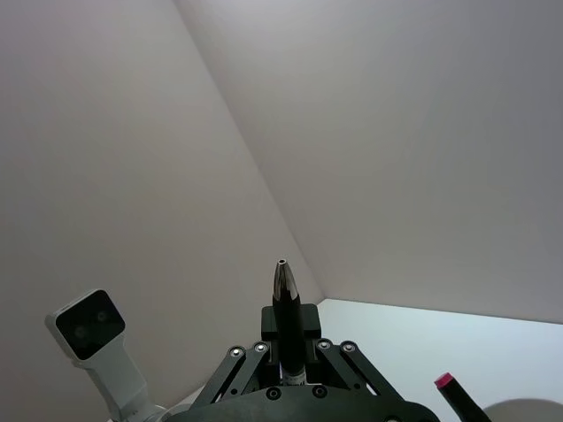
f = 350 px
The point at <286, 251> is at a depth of 36.2 in.
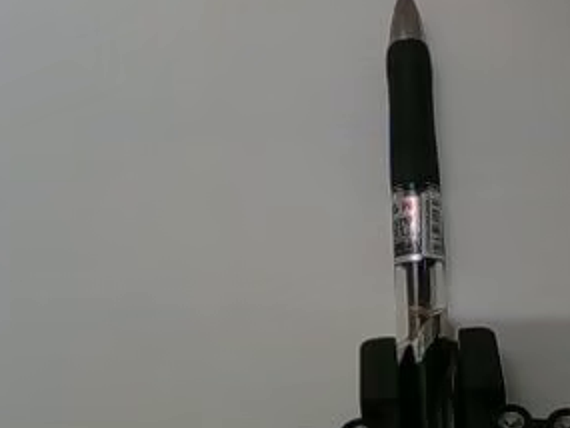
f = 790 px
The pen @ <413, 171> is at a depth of 7.3 in.
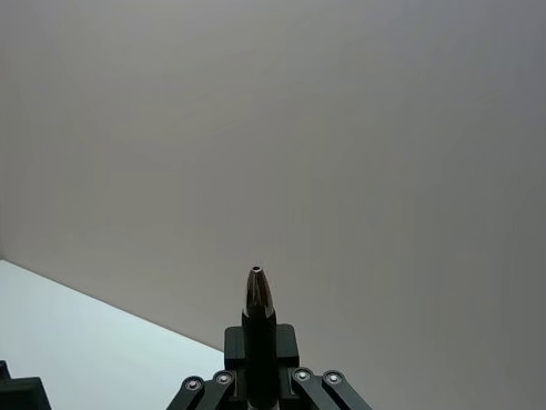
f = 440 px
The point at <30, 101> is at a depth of 26.8 in.
